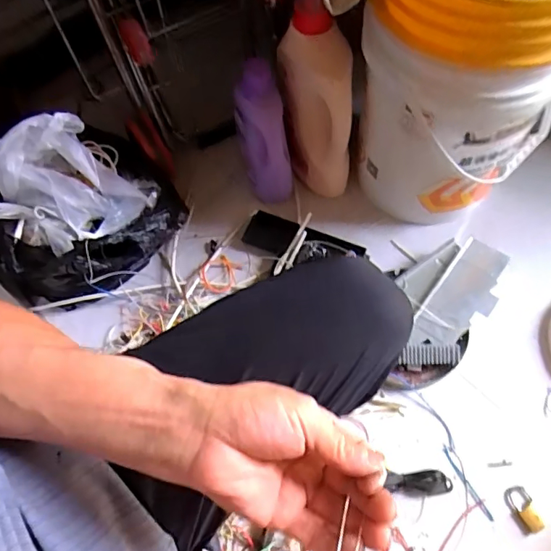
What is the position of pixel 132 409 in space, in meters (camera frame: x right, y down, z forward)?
(-0.092, 0.086, 0.319)

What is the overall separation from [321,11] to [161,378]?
0.593 meters

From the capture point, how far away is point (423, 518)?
714 mm

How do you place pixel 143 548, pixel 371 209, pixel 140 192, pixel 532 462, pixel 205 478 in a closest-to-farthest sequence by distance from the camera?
pixel 205 478 < pixel 143 548 < pixel 532 462 < pixel 140 192 < pixel 371 209

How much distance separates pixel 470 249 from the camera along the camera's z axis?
859 mm

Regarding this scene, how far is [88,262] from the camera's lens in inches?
29.72

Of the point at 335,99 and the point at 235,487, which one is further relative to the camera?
the point at 335,99

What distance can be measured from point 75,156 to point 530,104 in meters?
0.660

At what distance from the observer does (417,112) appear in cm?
71.6

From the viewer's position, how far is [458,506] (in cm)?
71.7

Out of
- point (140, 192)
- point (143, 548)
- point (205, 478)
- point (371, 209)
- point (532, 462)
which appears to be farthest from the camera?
point (371, 209)

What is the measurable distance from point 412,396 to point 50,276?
0.616m

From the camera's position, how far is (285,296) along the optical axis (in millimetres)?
446

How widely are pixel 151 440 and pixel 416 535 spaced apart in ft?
1.784

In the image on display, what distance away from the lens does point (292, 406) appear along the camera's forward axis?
12.41 inches

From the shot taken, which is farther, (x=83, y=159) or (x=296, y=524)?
(x=83, y=159)

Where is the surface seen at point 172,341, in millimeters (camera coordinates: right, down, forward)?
(-94, 59, 450)

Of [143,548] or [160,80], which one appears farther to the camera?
[160,80]

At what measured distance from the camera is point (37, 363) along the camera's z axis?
335mm

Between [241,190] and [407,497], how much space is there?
63.5 centimetres

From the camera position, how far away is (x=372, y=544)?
0.294m

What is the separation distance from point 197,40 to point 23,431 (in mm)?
687

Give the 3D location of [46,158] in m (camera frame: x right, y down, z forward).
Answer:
(-0.369, -0.189, 0.784)
